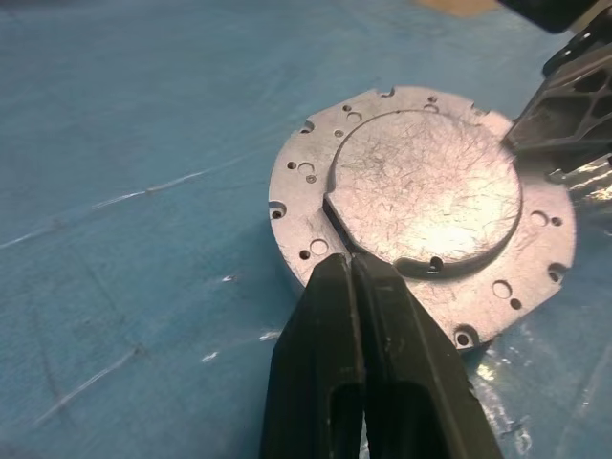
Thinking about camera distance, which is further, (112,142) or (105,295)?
(112,142)

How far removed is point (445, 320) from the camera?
0.100 metres

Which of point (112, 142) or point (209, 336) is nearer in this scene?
point (209, 336)

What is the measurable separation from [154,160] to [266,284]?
0.299 feet

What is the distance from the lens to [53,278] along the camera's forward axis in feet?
0.429

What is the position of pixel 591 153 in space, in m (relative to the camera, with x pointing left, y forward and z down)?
(-0.090, 0.117, -0.025)

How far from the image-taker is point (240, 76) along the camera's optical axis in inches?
9.36

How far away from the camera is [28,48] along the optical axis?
242 mm

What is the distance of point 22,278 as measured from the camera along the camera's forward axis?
0.425 ft

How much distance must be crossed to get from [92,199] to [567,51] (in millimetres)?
214

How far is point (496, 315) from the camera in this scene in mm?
102

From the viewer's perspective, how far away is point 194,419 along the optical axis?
0.332 ft

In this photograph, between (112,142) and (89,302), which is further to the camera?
(112,142)

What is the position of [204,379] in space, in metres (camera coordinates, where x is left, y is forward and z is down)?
(0.030, 0.109, 0.043)

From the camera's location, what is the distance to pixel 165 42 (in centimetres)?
26.1

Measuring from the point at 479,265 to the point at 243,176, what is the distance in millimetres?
110

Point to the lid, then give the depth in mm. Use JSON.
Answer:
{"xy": [425, 190], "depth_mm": 118}

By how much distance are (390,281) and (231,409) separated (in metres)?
0.060
